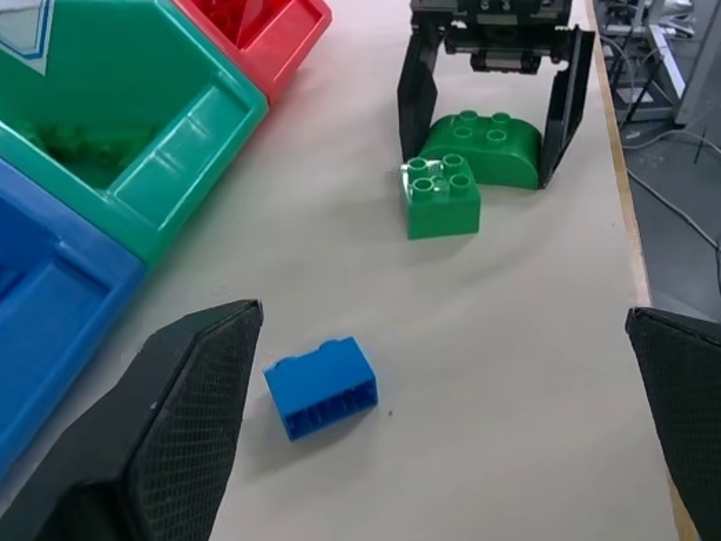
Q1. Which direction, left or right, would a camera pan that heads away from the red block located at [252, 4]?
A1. right

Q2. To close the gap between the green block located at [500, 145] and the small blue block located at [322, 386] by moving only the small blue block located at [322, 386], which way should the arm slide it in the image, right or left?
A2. right

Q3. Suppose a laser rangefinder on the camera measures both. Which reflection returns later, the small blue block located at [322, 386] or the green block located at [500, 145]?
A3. the green block

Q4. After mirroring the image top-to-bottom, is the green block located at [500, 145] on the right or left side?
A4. right

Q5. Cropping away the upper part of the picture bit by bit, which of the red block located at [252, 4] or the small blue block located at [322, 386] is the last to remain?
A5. the small blue block

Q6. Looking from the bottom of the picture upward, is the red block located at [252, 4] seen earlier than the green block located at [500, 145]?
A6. no

